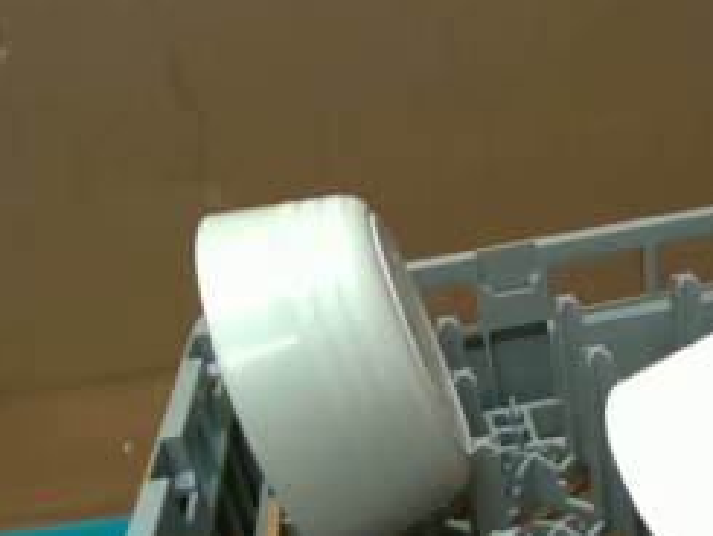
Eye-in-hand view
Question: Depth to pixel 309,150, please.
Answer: Around 59.2 centimetres

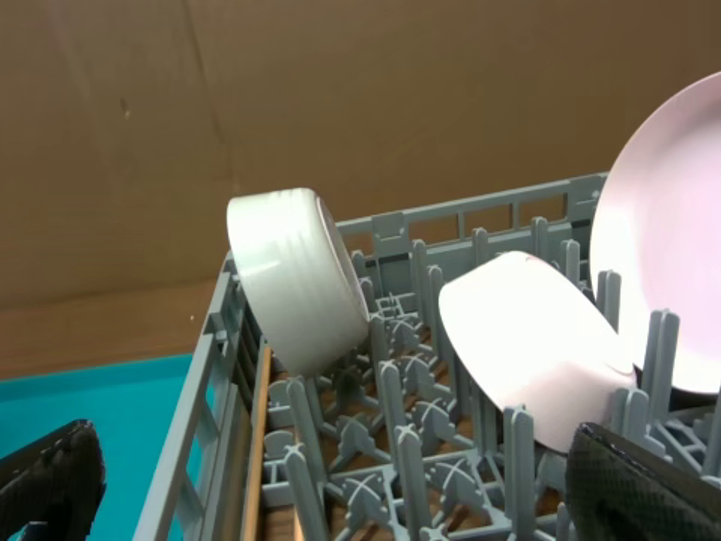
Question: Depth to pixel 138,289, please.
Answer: Around 64.0 centimetres

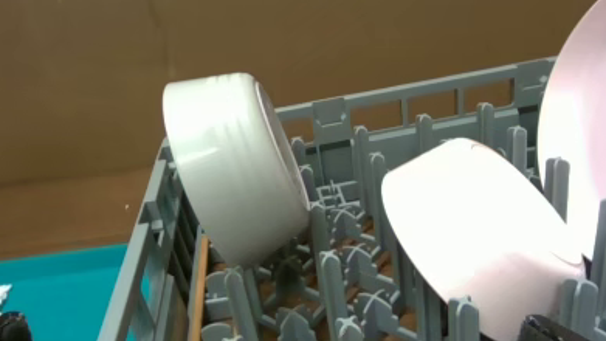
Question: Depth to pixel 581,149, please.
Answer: Around 35.5 centimetres

